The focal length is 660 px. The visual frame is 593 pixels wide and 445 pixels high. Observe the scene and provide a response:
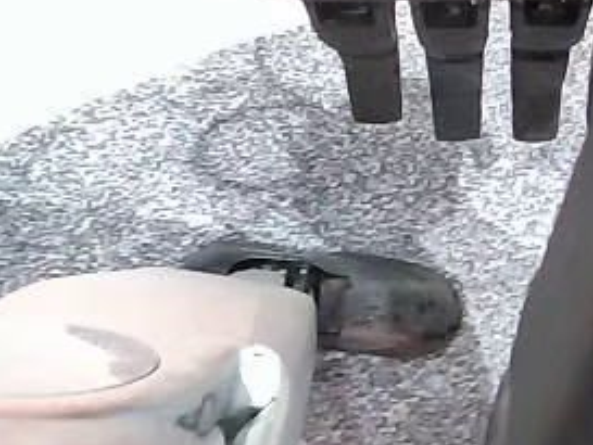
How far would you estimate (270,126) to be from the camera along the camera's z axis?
18.76 inches

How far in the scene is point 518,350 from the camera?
0.271 feet

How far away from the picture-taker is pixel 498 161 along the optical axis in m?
0.46

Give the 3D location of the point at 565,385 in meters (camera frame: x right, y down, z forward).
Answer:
(0.029, 0.018, 0.069)

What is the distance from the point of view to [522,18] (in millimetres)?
138

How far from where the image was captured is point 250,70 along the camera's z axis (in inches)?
18.86

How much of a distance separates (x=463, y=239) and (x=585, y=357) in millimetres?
407

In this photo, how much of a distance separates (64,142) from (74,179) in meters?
0.03

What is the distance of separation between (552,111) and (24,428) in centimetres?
14.6

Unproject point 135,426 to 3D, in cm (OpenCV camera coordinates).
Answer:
(-3.6, 4.8, 17.8)

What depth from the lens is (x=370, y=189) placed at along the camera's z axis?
18.47 inches

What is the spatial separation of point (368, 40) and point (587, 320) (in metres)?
0.10

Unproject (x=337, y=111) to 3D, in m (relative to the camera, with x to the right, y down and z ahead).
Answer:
(0.028, -0.078, 0.472)

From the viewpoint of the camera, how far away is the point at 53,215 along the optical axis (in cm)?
48.7

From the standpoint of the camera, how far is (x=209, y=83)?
0.48 metres

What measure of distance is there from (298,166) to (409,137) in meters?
0.08

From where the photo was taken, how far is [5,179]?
0.49 meters

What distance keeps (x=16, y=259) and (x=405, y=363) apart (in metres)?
0.26
